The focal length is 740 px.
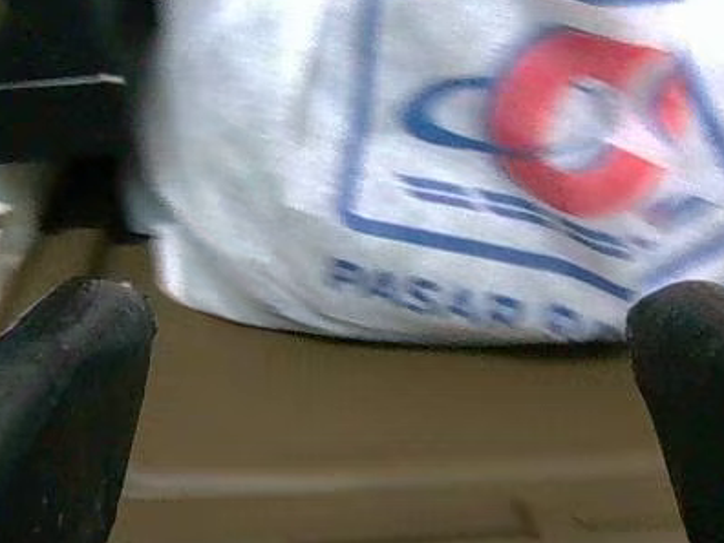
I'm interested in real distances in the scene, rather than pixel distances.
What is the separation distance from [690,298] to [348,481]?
0.162 m

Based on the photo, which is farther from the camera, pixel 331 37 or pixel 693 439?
pixel 331 37

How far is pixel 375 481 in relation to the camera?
236 millimetres

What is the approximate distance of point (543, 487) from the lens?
0.234 meters

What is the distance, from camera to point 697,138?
0.247 metres

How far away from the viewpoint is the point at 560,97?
23.6cm

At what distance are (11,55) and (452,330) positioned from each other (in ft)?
0.625

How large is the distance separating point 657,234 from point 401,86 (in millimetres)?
99

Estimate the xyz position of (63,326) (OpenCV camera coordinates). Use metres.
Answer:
(-0.031, 0.006, 0.076)

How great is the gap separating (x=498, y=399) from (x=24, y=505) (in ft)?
0.753

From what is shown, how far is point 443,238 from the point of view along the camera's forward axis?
0.865 feet

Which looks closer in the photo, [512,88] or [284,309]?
[512,88]

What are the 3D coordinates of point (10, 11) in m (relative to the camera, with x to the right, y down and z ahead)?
(-0.122, -0.090, 0.252)

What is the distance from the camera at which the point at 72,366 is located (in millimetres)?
70

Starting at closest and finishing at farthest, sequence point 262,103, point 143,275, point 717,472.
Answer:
point 717,472
point 262,103
point 143,275

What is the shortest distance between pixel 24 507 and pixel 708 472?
7.0 centimetres

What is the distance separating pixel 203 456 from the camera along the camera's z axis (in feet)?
0.794

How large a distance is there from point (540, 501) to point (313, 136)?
138 mm

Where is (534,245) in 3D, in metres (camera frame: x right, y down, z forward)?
(0.060, -0.009, 0.263)

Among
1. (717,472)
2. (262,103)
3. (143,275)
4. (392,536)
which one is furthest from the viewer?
(143,275)

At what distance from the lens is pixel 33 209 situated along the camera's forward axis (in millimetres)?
330

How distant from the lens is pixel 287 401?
0.882 ft

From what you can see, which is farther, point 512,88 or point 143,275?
point 143,275
